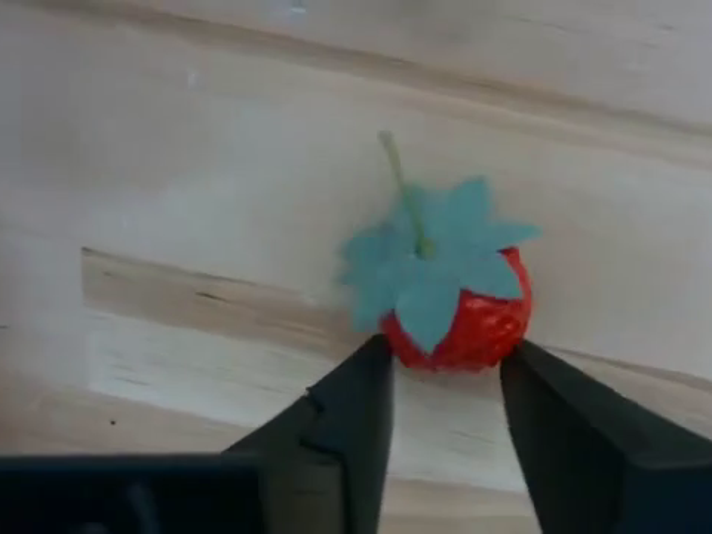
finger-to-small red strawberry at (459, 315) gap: 16 millimetres
